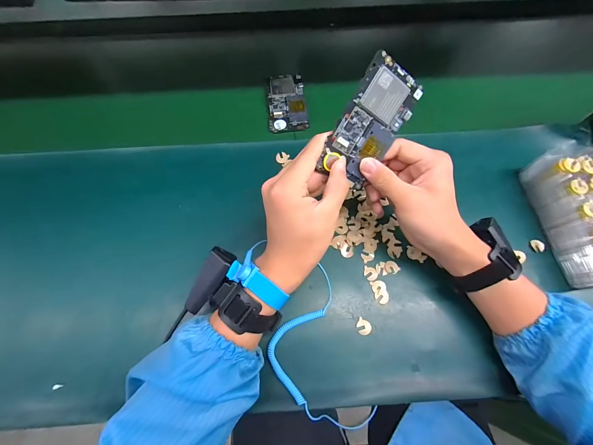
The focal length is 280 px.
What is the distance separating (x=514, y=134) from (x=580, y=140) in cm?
9.4

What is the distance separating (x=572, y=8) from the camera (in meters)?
0.646

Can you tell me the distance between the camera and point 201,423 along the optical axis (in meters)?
0.254

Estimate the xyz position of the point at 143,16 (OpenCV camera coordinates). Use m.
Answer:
(-0.399, -0.538, 0.722)

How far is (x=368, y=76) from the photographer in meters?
0.269

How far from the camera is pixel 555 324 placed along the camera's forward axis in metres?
0.266

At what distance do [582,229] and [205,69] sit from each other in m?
0.708

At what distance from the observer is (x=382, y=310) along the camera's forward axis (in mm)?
342

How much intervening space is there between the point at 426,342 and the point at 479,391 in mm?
71

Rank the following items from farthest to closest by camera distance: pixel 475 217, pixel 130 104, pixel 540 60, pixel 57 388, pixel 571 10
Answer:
pixel 540 60
pixel 571 10
pixel 130 104
pixel 475 217
pixel 57 388

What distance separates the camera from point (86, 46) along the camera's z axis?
0.698 m

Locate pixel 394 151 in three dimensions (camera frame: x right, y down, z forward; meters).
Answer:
(0.107, -0.077, 0.300)

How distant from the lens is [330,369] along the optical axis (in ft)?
1.064

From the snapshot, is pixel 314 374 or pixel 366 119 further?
pixel 314 374

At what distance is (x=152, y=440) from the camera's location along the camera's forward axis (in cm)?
24.6

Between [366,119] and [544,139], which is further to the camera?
[544,139]

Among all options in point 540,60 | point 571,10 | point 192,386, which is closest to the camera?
point 192,386

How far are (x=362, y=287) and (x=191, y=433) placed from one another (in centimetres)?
23.3

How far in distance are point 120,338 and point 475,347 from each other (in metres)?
0.425

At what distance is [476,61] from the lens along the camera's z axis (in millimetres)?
734

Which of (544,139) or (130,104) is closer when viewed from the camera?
(544,139)

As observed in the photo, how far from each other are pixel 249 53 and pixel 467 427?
816mm

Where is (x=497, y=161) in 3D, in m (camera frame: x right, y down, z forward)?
(0.322, -0.098, 0.442)
